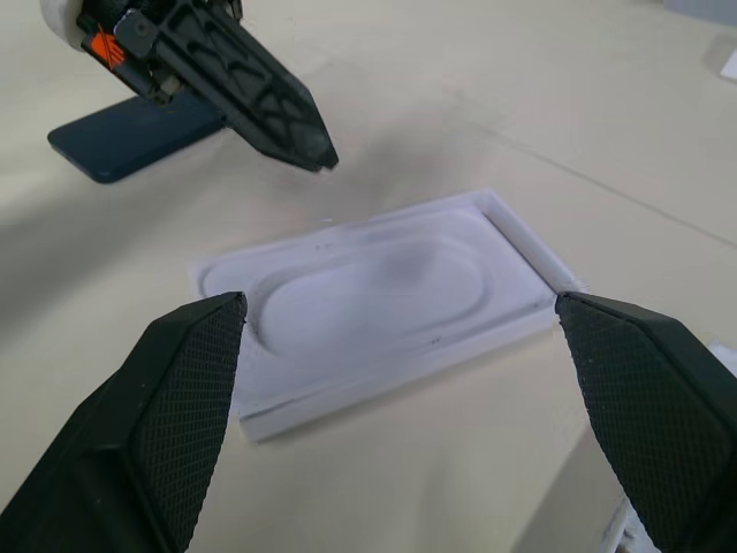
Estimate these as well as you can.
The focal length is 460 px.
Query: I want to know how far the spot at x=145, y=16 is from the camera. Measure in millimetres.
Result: 171 millimetres
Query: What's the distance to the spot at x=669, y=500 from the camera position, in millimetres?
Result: 66 millimetres
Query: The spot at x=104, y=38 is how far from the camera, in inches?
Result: 7.2 inches
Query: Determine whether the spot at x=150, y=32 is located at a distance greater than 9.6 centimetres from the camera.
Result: yes
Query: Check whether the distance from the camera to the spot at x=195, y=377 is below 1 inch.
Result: no
